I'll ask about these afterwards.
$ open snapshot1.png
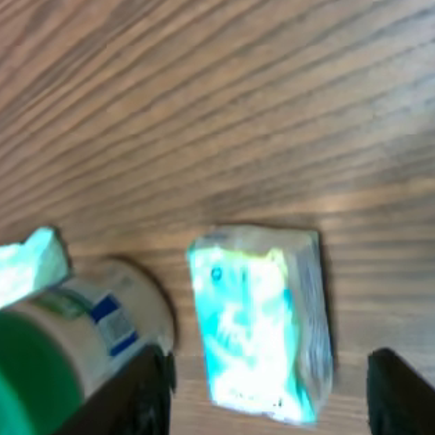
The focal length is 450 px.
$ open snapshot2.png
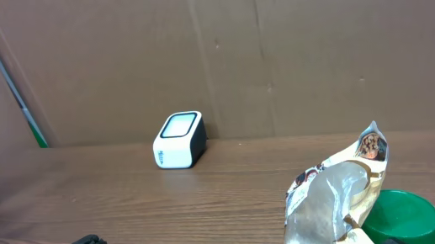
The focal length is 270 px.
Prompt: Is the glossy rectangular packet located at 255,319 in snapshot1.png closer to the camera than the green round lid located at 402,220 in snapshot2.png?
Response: yes

